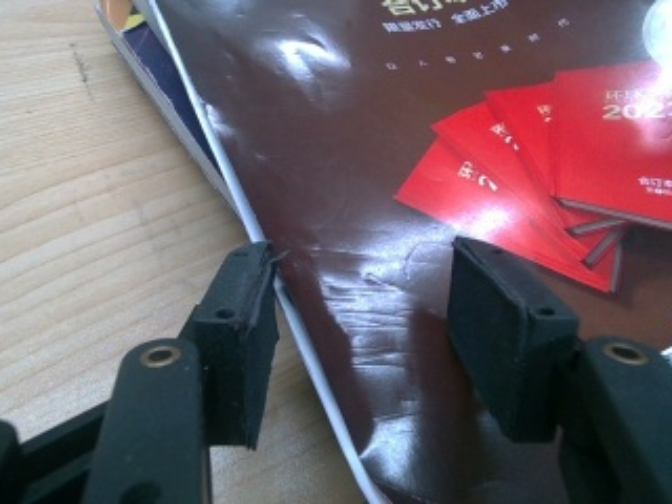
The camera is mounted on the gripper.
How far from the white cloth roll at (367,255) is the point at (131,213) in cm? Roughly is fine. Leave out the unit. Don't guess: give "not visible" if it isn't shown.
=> not visible
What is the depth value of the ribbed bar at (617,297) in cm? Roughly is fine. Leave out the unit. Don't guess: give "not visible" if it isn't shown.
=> not visible
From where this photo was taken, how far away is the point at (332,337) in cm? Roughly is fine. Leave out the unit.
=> 10
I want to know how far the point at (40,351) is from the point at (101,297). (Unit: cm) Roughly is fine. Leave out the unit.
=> 2
